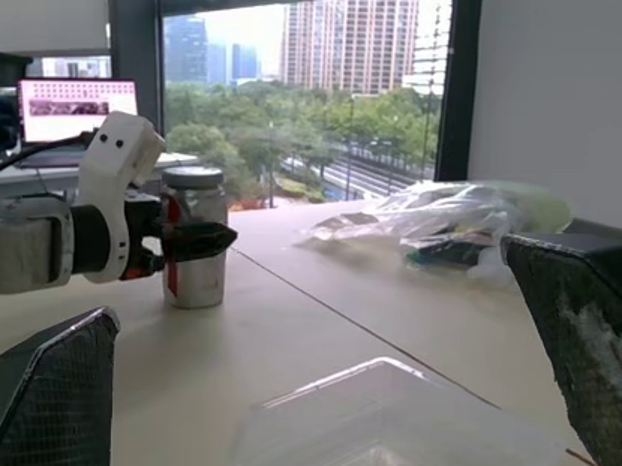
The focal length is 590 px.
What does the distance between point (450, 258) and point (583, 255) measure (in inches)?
20.98

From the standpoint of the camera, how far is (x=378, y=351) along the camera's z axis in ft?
1.396

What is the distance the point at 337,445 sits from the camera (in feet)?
0.986

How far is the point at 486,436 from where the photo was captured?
0.301 metres

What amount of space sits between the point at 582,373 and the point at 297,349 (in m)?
0.349

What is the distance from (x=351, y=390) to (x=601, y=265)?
0.254 meters

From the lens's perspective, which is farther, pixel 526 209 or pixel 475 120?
pixel 475 120

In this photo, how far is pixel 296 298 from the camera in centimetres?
51.4

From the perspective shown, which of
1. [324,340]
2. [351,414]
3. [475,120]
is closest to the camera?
[351,414]

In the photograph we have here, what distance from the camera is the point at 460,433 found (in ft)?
1.001

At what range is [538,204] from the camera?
636mm

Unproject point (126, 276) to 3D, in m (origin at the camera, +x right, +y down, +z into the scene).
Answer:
(-0.135, 0.032, 0.422)

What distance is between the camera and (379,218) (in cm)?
65.7

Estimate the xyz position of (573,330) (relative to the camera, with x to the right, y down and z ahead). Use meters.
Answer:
(0.035, 0.013, 0.083)

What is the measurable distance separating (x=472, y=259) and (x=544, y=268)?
52.2 centimetres

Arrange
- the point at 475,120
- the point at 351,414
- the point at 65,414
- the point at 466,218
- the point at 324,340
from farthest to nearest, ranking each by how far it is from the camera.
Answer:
the point at 475,120 → the point at 466,218 → the point at 324,340 → the point at 351,414 → the point at 65,414

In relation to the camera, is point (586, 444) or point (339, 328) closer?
point (586, 444)

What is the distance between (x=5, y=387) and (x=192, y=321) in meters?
0.388

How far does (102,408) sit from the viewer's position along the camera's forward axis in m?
0.087

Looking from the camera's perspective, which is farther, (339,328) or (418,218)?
(418,218)

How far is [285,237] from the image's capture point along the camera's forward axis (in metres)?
0.684

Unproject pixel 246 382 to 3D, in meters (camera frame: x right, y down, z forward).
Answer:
(-0.041, 0.095, 0.368)

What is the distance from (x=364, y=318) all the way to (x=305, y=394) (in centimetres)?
17.8
